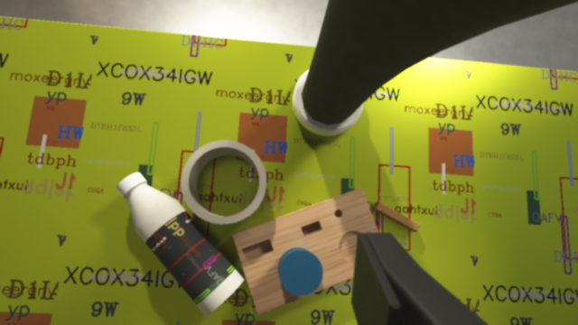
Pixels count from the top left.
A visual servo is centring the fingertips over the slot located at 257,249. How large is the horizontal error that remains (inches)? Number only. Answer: 1.4
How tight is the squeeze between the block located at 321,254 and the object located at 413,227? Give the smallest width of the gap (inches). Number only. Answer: 0.4
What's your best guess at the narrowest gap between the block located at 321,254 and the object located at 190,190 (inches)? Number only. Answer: 0.4
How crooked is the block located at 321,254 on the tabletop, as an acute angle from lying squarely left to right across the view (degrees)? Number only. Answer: 20
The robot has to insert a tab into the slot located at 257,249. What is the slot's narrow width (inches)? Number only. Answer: 0.6
